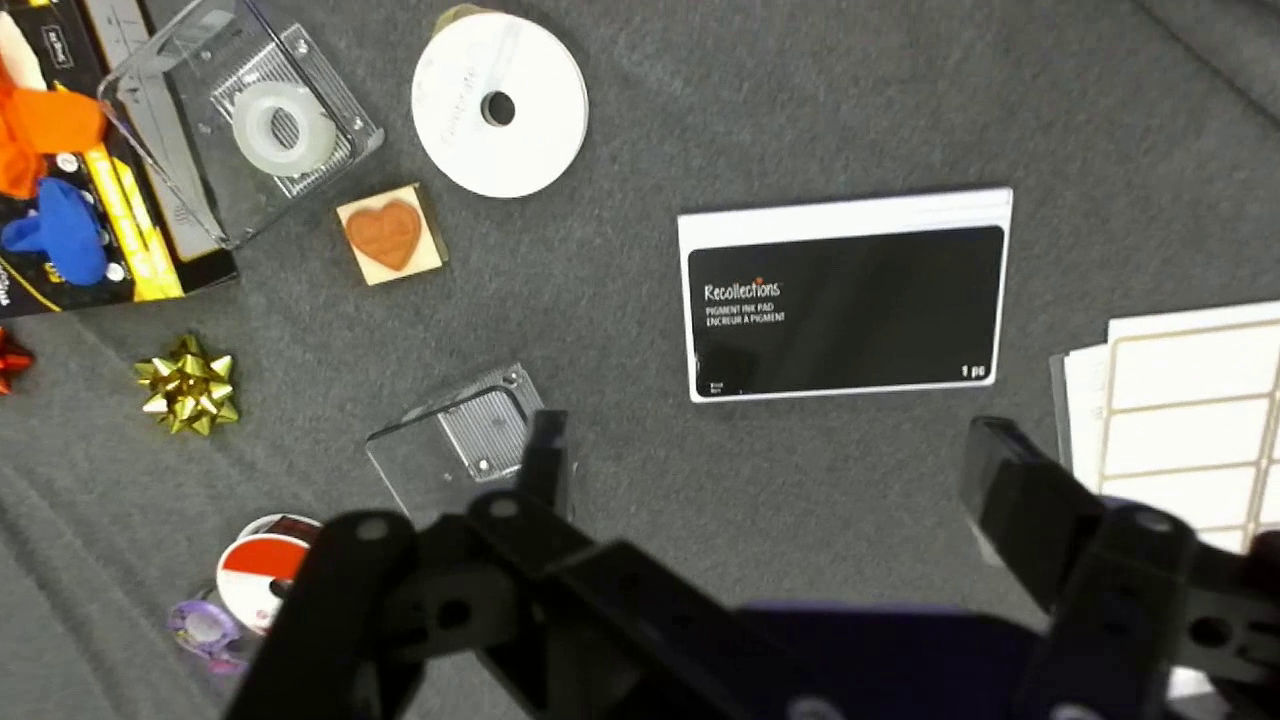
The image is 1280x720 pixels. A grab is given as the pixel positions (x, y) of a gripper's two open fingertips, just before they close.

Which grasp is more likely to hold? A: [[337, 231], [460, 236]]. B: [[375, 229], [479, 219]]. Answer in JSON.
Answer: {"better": "A", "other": "finger_hits_object"}

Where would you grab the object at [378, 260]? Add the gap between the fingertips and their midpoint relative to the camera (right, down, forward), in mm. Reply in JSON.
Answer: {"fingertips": [[347, 245], [452, 216]], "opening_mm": 73, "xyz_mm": [-154, -85, 466]}

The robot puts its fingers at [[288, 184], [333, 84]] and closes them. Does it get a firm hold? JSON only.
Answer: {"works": true}

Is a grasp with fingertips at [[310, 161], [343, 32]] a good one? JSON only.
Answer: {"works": false, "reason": "finger_hits_object"}

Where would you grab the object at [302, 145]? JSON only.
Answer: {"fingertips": [[253, 68], [352, 187]]}

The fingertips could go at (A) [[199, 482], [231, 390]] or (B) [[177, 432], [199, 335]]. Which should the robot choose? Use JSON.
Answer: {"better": "B", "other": "finger_hits_object"}

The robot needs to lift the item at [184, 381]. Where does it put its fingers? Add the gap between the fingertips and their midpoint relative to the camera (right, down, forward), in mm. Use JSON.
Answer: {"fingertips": [[147, 338], [235, 435]], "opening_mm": 87, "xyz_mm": [-315, 17, 516]}

